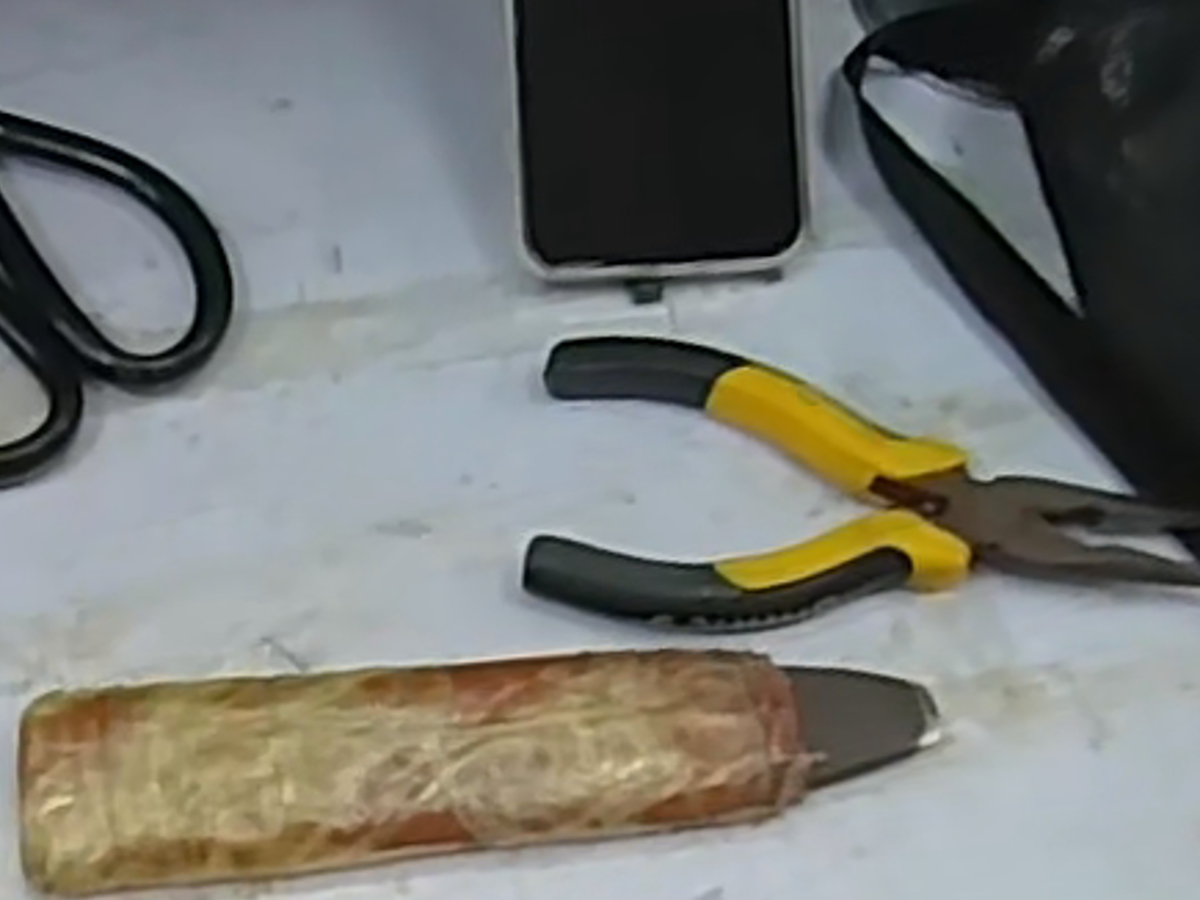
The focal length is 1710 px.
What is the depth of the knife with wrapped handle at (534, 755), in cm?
35.3
